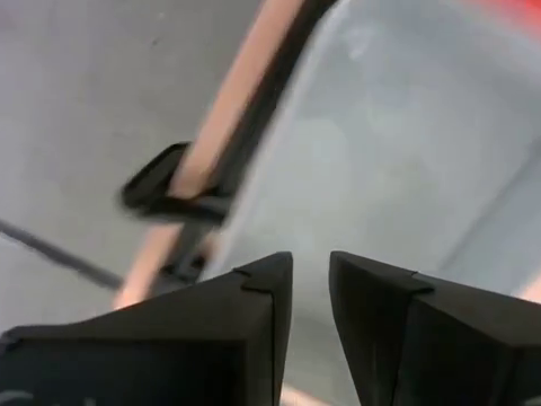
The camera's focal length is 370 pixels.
You point straight at the grey basket seen at (410, 147) after moving 7.5cm right and 1.0cm up.
